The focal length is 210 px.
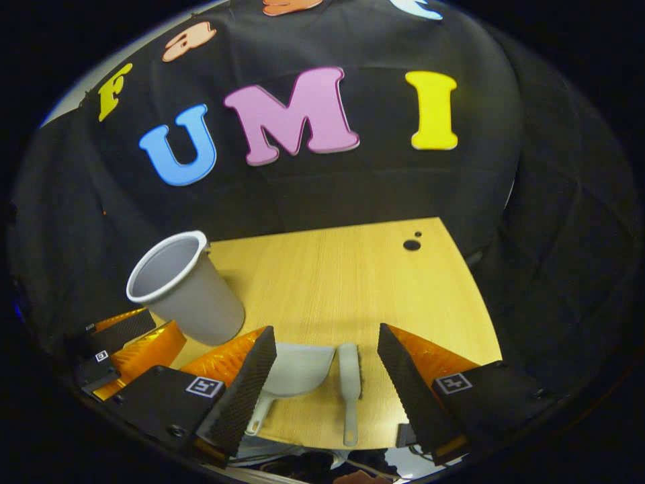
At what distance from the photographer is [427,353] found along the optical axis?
0.288ft

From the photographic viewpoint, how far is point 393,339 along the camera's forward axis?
0.369ft

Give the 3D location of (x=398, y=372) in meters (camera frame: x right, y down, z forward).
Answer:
(0.047, 0.088, 0.091)

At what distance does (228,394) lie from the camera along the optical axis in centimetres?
5.4

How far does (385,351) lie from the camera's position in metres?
0.121

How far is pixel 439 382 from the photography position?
0.182ft

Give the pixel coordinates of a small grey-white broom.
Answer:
(350,380)

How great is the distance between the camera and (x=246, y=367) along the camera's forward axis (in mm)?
80

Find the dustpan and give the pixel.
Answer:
(297,370)

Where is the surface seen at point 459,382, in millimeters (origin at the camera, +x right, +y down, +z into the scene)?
(64, 70, 49)

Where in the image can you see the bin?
[187, 289]

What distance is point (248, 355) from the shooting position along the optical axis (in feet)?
0.307

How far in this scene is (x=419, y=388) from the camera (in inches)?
2.38
